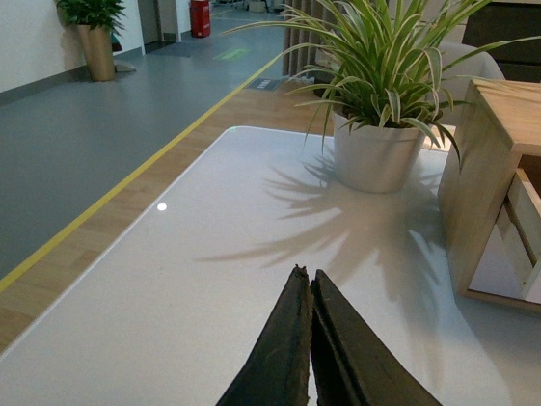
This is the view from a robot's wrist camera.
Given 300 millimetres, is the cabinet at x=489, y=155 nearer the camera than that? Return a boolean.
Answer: false
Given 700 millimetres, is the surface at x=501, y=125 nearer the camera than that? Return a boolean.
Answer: true
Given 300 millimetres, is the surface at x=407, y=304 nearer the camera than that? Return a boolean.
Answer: false
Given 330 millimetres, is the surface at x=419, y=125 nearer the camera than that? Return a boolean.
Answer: false
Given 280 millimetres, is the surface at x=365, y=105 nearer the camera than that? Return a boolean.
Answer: false
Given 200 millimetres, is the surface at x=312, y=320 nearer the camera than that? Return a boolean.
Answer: true
